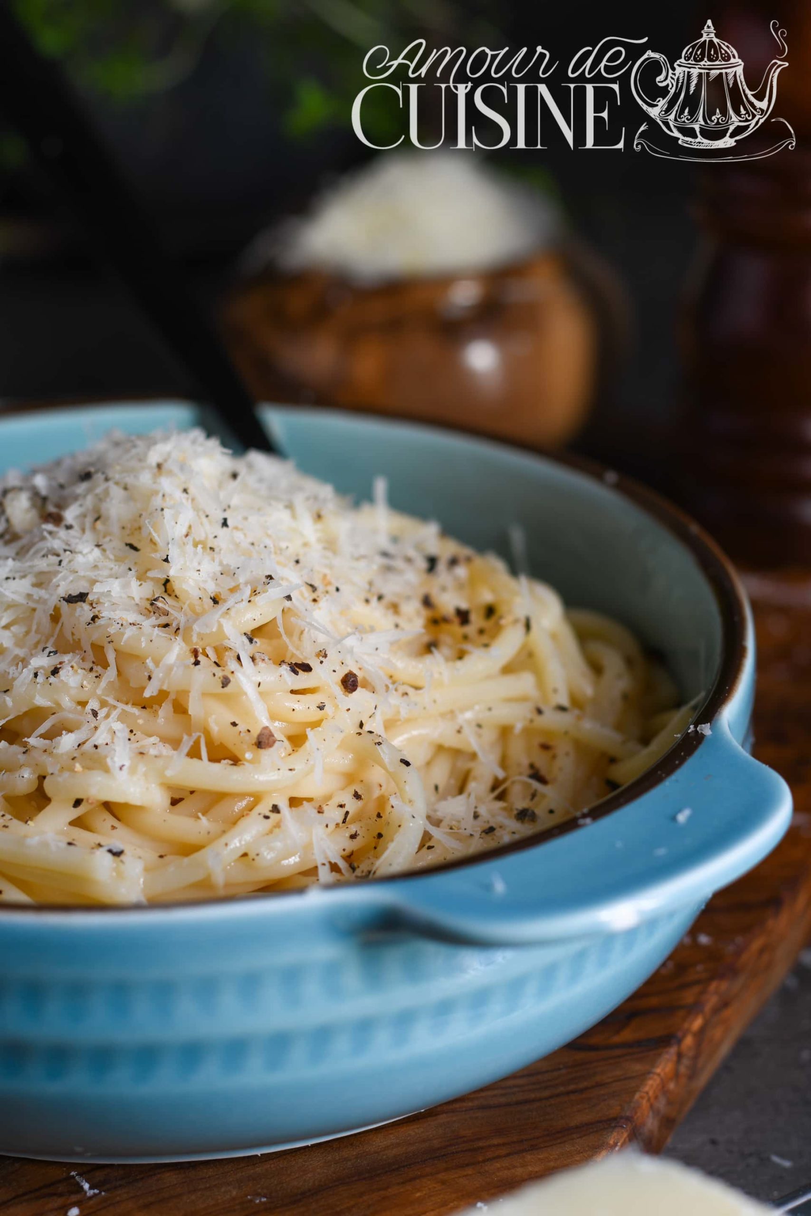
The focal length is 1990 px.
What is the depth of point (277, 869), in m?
0.397
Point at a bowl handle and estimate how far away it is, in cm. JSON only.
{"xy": [611, 860], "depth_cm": 36.1}
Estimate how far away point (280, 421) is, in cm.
50.9
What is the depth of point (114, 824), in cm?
40.4
